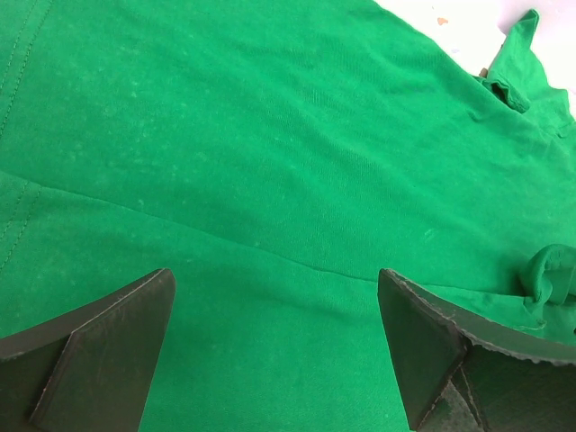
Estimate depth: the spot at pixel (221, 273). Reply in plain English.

Close to 0.202 m.

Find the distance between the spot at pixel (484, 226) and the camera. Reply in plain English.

Maybe 0.324 m.

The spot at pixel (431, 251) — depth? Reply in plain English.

It's roughly 0.286 m from the lens.

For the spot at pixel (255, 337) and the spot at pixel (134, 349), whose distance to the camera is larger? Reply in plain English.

The spot at pixel (255, 337) lies farther out.

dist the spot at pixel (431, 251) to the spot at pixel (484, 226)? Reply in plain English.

Close to 0.078 m.

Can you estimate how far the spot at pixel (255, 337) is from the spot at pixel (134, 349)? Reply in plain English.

Estimated: 0.102 m.

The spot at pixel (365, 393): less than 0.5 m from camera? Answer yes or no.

yes

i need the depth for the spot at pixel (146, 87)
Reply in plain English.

About 0.204 m from the camera.

